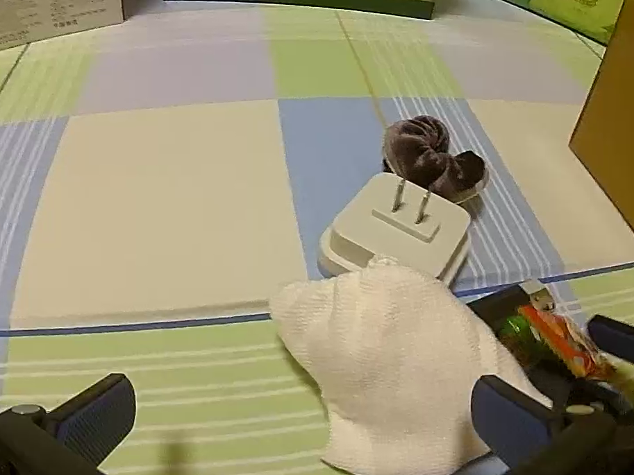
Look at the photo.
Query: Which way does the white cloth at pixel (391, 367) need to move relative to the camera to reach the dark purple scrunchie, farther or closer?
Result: farther
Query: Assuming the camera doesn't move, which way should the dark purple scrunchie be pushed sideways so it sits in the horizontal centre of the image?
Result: left
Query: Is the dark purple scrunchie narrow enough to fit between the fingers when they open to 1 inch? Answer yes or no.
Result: No
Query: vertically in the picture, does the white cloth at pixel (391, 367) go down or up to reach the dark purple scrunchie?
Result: up
